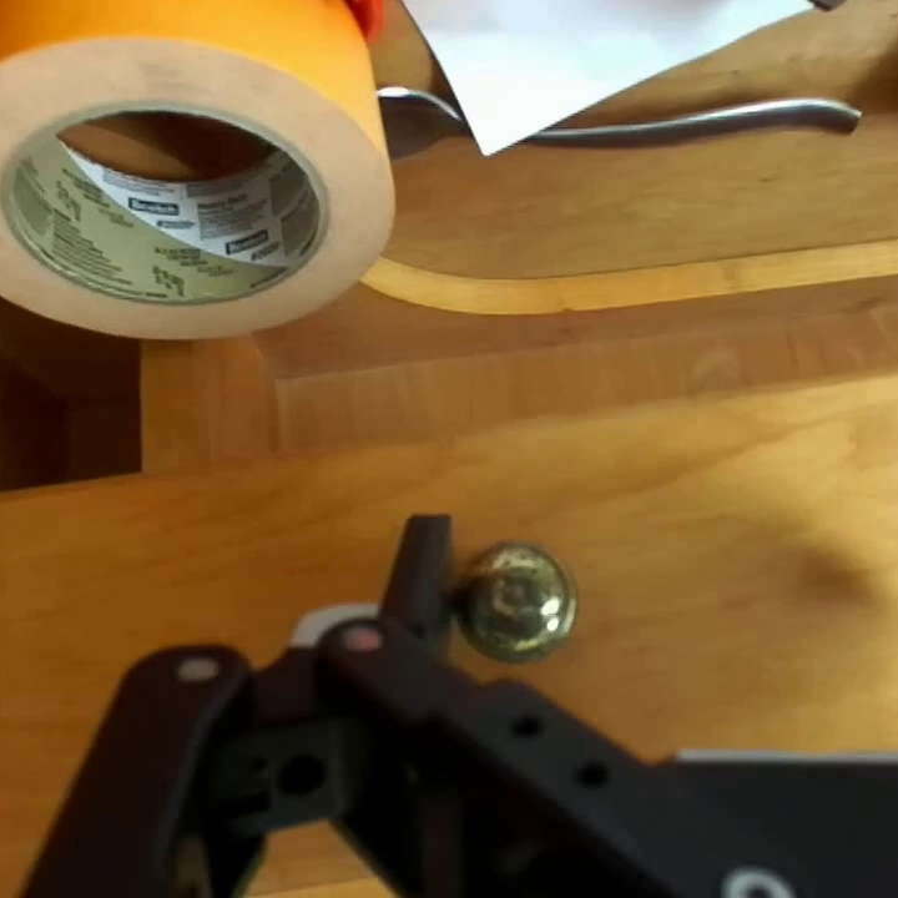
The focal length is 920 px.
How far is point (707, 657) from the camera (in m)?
0.18
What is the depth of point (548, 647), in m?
0.17
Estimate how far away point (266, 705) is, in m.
0.11
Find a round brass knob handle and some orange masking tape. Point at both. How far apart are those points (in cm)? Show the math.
Round brass knob handle: at (518, 603), depth ≈ 16.8 cm
Orange masking tape: at (144, 67), depth ≈ 19.9 cm
Offset across the image ≈ 13.7 cm
Depth offset = 19.9 - 16.8 = 3.1 cm
Distance = √(offset across the image² + depth offset²) = √(13.7² + 3.1²) = 14.0 cm
